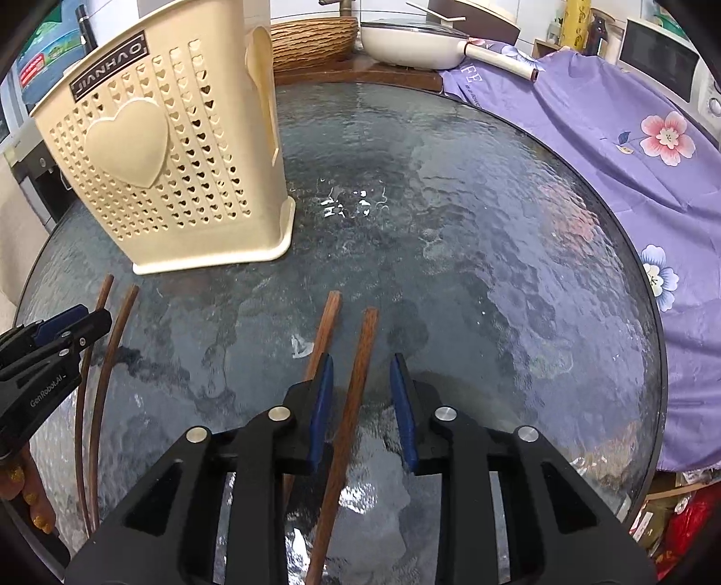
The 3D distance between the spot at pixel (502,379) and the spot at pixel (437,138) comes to 0.26 m.
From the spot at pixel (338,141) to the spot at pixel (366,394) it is 0.25 m.
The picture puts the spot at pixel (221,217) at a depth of 0.14 m.
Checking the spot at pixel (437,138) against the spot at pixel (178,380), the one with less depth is the spot at pixel (178,380).
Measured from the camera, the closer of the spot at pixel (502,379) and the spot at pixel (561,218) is the spot at pixel (502,379).
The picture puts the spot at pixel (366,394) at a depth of 0.12 m.
